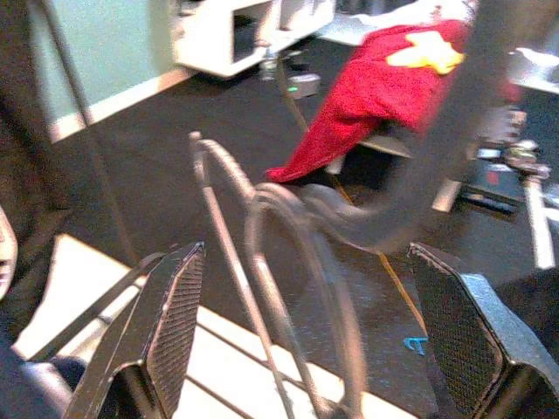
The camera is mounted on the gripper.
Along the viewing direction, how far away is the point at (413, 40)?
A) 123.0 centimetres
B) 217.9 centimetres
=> A
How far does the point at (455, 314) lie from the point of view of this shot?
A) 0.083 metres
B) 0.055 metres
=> A
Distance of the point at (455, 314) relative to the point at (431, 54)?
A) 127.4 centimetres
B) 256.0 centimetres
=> A
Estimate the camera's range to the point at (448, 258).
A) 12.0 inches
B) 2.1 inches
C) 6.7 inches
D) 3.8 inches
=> D
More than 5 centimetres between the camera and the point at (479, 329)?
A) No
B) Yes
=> B
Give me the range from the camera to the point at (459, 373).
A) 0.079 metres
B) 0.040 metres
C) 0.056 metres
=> A
